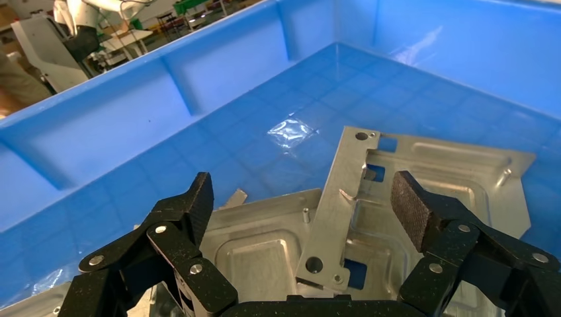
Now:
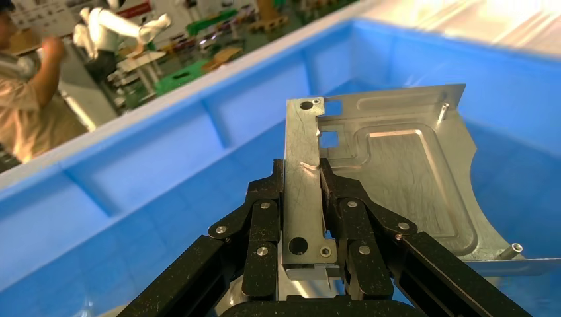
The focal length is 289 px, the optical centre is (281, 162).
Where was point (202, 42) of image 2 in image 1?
[191, 21]
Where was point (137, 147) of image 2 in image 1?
[87, 111]
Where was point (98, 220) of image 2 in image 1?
[44, 193]
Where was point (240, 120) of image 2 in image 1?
[209, 86]
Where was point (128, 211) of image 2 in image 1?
[80, 185]
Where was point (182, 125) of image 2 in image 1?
[140, 87]
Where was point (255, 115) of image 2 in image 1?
[226, 80]
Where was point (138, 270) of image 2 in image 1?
[86, 248]
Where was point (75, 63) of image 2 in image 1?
[53, 40]
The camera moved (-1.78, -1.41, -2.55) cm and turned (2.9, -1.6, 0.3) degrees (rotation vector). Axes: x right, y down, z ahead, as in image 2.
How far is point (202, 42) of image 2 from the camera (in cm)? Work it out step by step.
Match in image 1: (191, 21)
Lens distortion: small
Corrected for the turn = (191, 21) rotated by (-2.9, 1.6, -0.3) degrees = (201, 40)
Parallax in y = 40 - 42 = -2 px, too small to triangulate
Estimated depth ≈ 384.9 cm
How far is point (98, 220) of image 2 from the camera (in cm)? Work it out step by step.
Match in image 1: (44, 193)
Lens distortion: small
Corrected for the turn = (44, 193) rotated by (-2.9, 1.6, -0.3) degrees = (56, 208)
Parallax in x = 56 - 98 = -42 px
Pixels from centre = 56 - 281 = -225 px
Depth = (focal length × move right - pixels from centre × move ahead) / parallax = (289 × (-1.78) - (-225) × (-2.55)) / (-42) = (-514.42 - 573.75) / (-42) = -1088.17 / (-42) = 25.9 cm
